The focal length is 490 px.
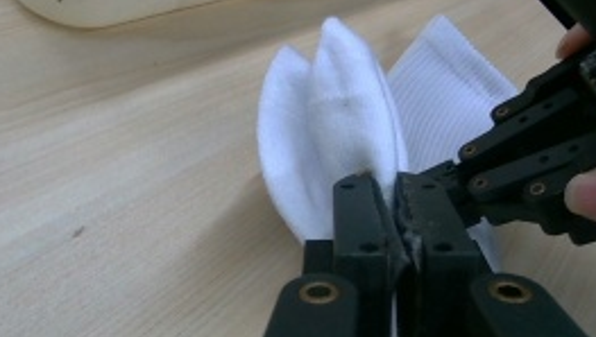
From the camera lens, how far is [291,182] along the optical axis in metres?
0.142

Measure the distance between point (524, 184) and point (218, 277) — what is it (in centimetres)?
11.1

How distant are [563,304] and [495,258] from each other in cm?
4.7

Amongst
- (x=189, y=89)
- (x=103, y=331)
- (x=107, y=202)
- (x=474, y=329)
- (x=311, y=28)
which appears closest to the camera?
(x=474, y=329)

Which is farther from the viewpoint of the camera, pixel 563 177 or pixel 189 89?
pixel 189 89

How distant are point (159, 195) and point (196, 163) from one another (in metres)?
0.020

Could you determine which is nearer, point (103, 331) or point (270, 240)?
point (103, 331)

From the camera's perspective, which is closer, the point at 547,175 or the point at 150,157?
the point at 547,175

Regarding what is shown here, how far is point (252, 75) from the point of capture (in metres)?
0.229

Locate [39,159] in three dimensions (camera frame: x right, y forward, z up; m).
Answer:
(-0.085, 0.171, 0.003)

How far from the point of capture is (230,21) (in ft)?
0.786

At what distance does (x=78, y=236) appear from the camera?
0.536 ft

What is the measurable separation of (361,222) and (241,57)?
0.531 feet

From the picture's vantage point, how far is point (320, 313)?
65 mm

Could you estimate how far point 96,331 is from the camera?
152 mm

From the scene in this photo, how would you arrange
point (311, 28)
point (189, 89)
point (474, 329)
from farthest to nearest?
point (311, 28)
point (189, 89)
point (474, 329)

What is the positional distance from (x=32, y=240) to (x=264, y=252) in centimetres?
7.5

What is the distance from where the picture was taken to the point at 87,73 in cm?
19.4

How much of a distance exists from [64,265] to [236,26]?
0.136m

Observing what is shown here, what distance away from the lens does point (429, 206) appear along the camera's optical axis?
0.294 ft

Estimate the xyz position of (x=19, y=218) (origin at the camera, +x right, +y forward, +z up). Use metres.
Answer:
(-0.085, 0.159, -0.015)

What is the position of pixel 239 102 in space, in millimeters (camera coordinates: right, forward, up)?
(-25, 218, 28)

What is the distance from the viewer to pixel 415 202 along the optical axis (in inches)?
3.62
